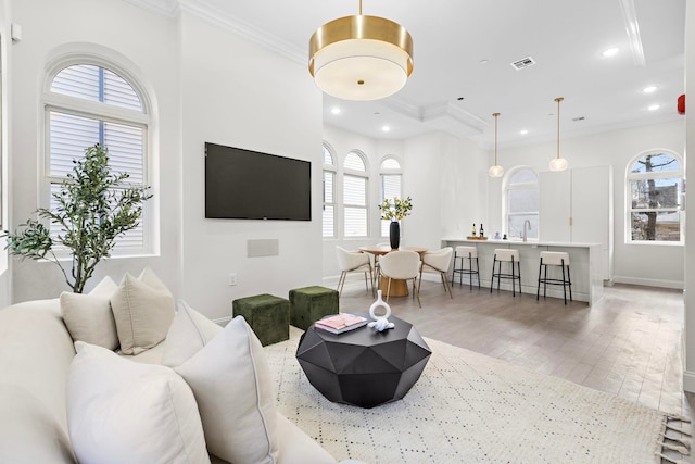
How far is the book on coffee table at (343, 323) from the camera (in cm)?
241.0
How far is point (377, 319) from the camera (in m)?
2.371
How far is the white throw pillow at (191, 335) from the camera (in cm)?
114.8
